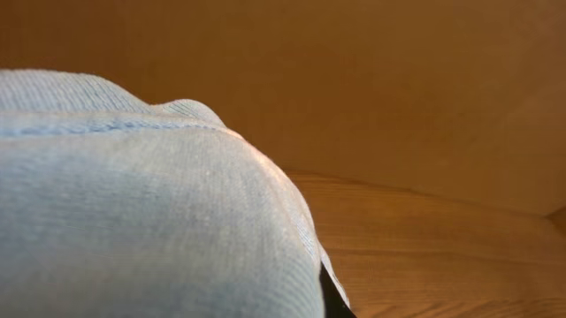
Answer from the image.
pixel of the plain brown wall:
x=355, y=88
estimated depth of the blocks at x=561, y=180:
not in view
